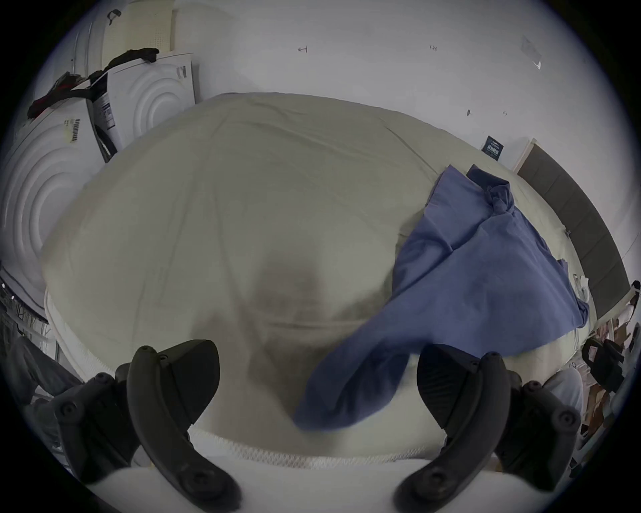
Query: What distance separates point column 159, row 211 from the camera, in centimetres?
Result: The depth is 17.3 centimetres.
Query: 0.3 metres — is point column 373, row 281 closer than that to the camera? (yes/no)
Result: yes
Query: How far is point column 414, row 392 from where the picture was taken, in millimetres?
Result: 104 millimetres from the camera.
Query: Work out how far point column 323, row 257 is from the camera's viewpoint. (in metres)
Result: Close to 0.163 metres.
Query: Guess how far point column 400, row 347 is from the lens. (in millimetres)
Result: Close to 116 millimetres.
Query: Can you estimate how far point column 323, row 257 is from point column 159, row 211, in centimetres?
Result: Roughly 20.9 centimetres in a straight line.
